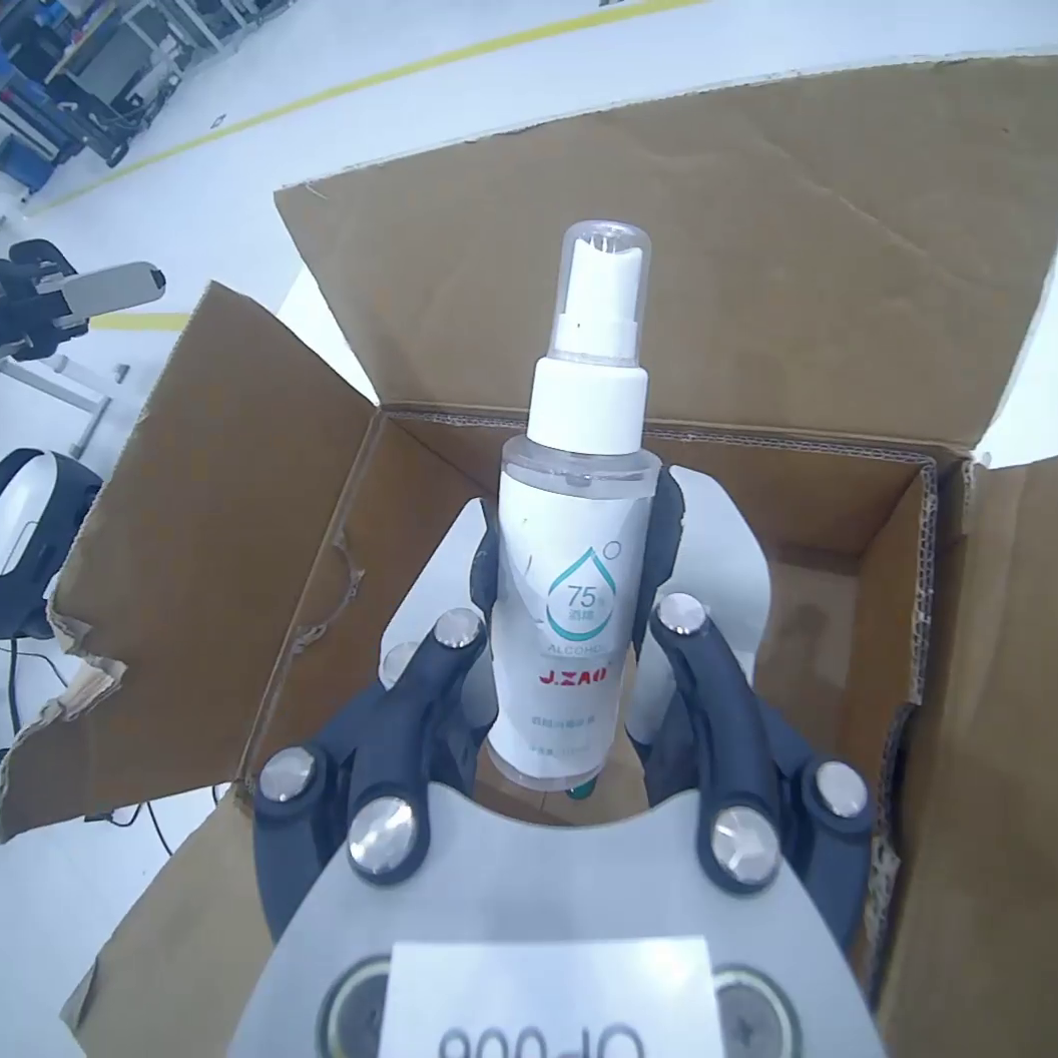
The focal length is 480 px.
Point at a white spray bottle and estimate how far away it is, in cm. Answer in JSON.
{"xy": [576, 486], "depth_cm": 10.6}
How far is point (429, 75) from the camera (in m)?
1.83
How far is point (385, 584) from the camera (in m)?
0.30
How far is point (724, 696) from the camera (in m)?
0.07
